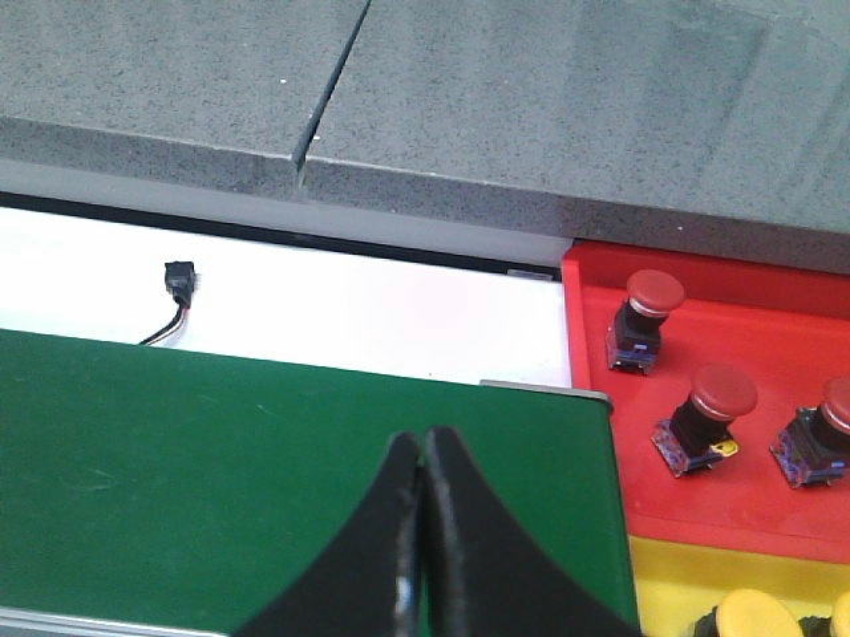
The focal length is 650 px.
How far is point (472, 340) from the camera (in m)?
0.50
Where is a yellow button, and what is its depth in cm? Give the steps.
Pixel: (748, 613)
Opposite edges: (716, 613), (790, 613)
Size in pixels = 790 − 716 = 74 px
Physical size ≈ 3.4 cm
Distance = focal length × physical size ÷ size in pixels = 650 × 3.4 ÷ 74 = 29.9 cm
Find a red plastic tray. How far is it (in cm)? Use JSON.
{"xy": [772, 321], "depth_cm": 53.8}
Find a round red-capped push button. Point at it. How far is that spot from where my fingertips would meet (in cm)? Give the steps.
Where the fingertips would meet: pixel (437, 483), depth ≈ 11.7 cm
Round red-capped push button: pixel (724, 394), depth ≈ 38.2 cm
Ahead = object depth − fingertip depth = 38.2 − 11.7 = 26.5 cm
Right of the fingertips ≈ 17.3 cm
Down from the fingertips ≈ 2.1 cm
Distance = √(ahead² + right² + down²) = √(26.5² + 17.3² + 2.1²) = 31.7 cm
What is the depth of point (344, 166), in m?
0.48
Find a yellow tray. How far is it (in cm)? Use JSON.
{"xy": [683, 580], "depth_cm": 37.7}
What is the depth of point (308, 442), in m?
0.35
